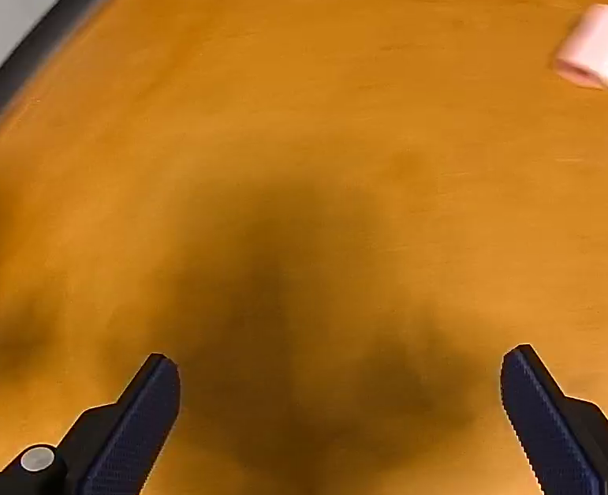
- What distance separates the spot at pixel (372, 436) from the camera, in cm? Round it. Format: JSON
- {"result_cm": 17}
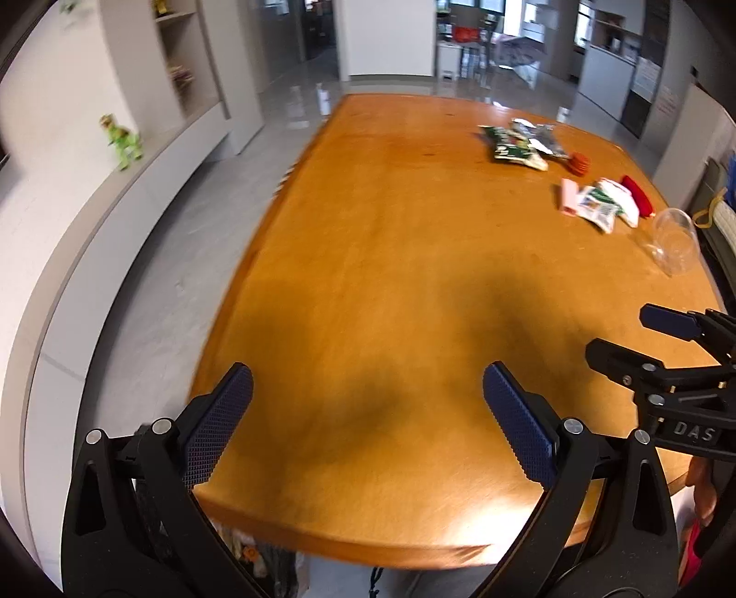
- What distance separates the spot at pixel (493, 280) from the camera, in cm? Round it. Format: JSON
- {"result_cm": 23}
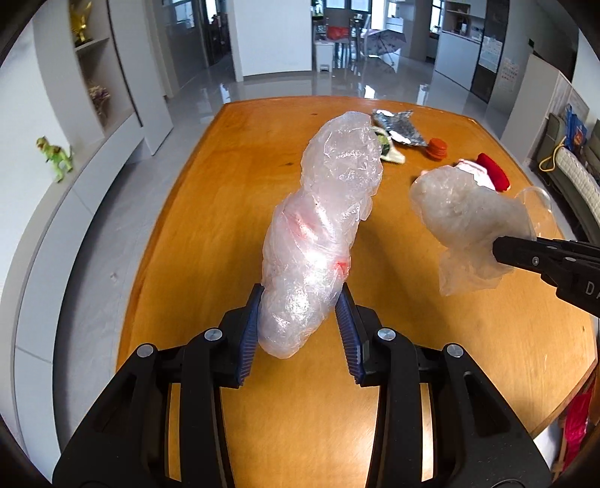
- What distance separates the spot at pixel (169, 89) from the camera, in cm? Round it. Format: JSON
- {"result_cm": 184}
